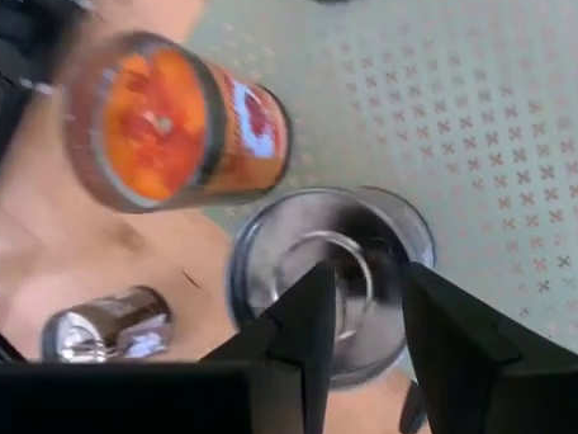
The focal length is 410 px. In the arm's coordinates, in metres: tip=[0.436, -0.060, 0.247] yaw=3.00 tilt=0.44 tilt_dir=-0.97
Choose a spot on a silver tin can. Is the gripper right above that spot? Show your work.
Silver tin can: at (117, 326)
Spot straight below the gripper: (420, 235)
Error right in the picture ≈ -0.271 m
Error up in the picture ≈ -0.098 m
Picture right, in the arm's axes = (cos(yaw), sin(yaw)) = (cos(3.00), sin(3.00)) = (-0.990, 0.141)
Picture up, in the arm's axes = (-sin(yaw), cos(yaw)) = (-0.141, -0.990)
Move = error right × picture right + error up × picture up = -0.271 × (-0.990, 0.141) + (-0.098) × (-0.141, -0.990) = (0.282, 0.059) m
New position = tip + move = (0.436, -0.060) + (0.282, 0.059) = (0.718, -0.001) m
Distance to move = √(0.282² + 0.059²) = 0.288 m
Lined up (within 0.02 m)? 0.288 ≥ 0.02, so no
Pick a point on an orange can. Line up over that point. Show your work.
Orange can: at (179, 128)
Spot straight below the gripper: (420, 235)
Error right in the picture ≈ -0.102 m
Error up in the picture ≈ 0.051 m
Picture right, in the arm's axes = (cos(yaw), sin(yaw)) = (cos(3.00), sin(3.00)) = (-0.990, 0.141)
Picture up, in the arm's axes = (-sin(yaw), cos(yaw)) = (-0.141, -0.990)
Move = error right × picture right + error up × picture up = -0.102 × (-0.990, 0.141) + 0.051 × (-0.141, -0.990) = (0.094, -0.065) m
New position = tip + move = (0.436, -0.060) + (0.094, -0.065) = (0.530, -0.125) m
Distance to move = √(0.094² + (-0.065)²) = 0.114 m
Already lined up (within 0.02 m)? 0.114 ≥ 0.02, so no
